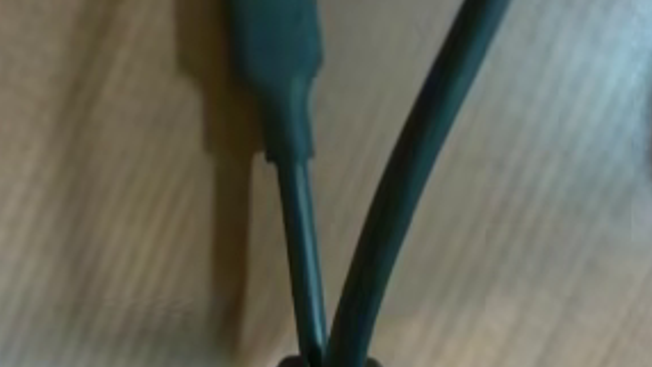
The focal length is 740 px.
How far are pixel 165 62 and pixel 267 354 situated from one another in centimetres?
4.5

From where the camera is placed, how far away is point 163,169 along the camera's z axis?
10.3 cm

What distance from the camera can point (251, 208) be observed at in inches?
4.20

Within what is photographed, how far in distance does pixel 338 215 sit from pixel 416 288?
0.68 inches

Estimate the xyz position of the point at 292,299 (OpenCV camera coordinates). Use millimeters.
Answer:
(-5, 17, 111)

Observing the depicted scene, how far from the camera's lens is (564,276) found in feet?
0.396

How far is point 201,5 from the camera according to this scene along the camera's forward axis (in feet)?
0.326

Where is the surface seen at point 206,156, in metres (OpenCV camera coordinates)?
(-0.017, -0.004, 0.104)

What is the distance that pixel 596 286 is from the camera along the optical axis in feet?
0.402

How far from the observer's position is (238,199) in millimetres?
106

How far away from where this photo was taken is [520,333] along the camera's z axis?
121 millimetres

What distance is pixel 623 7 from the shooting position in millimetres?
114

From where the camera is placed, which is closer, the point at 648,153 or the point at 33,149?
the point at 33,149

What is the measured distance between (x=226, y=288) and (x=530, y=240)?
0.048 m

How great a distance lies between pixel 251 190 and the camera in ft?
0.349

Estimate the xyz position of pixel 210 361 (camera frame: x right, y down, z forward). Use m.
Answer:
(-0.017, 0.026, 0.110)

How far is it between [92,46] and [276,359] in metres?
0.052

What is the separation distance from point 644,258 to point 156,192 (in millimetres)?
80

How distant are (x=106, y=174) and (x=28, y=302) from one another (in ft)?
0.067
